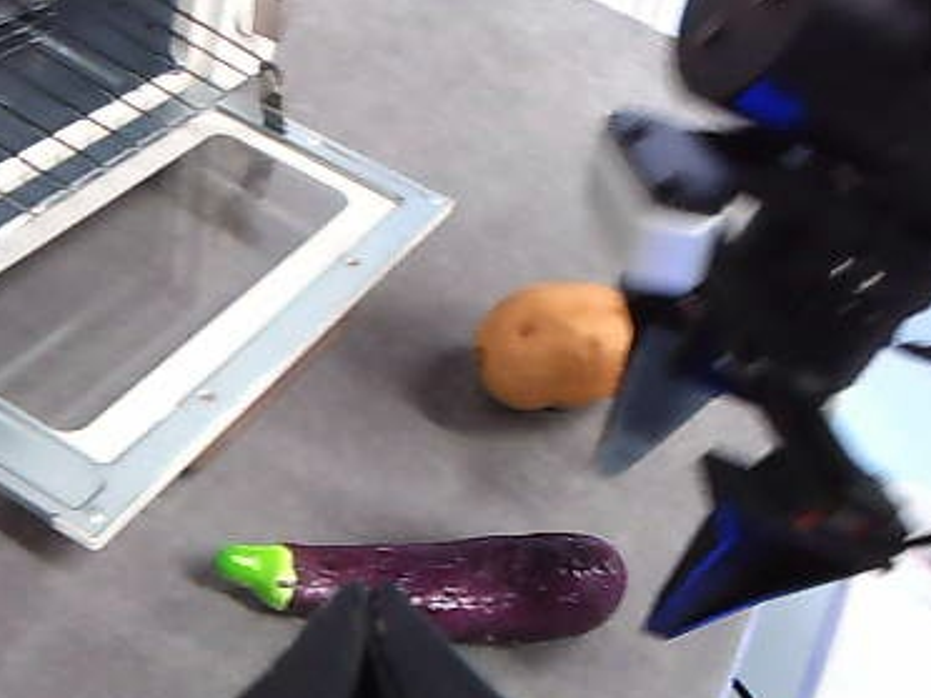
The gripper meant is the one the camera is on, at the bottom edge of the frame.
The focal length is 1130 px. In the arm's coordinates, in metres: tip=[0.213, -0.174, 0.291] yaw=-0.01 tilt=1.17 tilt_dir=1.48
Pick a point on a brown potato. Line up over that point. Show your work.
Brown potato: pixel (554, 346)
Spot straight below the gripper: below the picture
Gap right in the picture ≈ 0.134 m
Gap up in the picture ≈ 0.335 m
Picture right, in the arm's axes = (cos(yaw), sin(yaw)) = (cos(-0.01), sin(-0.01)) = (1.000, -0.010)
Picture up, in the arm's axes = (-sin(yaw), cos(yaw)) = (0.010, 1.000)
Move = gap right * picture right + gap up * picture up = 0.134 * (1.000, -0.010) + 0.335 * (0.010, 1.000) = (0.137, 0.334) m
New position = tip + move = (0.213, -0.174) + (0.137, 0.334) = (0.350, 0.160) m
Length of the move = sqrt(0.137^2 + 0.334^2) = 0.361 m
Lined up already (within 0.02 m)? 0.361 >= 0.02, so no
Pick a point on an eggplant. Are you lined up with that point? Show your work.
Eggplant: pixel (449, 581)
Spot straight below the gripper: below the picture
Gap right in the picture ≈ 0.080 m
Gap up in the picture ≈ 0.207 m
Picture right, in the arm's axes = (cos(yaw), sin(yaw)) = (cos(-0.01), sin(-0.01)) = (1.000, -0.010)
Picture up, in the arm's axes = (-sin(yaw), cos(yaw)) = (0.010, 1.000)
Move = gap right * picture right + gap up * picture up = 0.080 * (1.000, -0.010) + 0.207 * (0.010, 1.000) = (0.082, 0.206) m
New position = tip + move = (0.213, -0.174) + (0.082, 0.206) = (0.295, 0.032) m
Length of the move = sqrt(0.082^2 + 0.206^2) = 0.222 m
Lined up (within 0.02 m)? 0.222 >= 0.02, so no
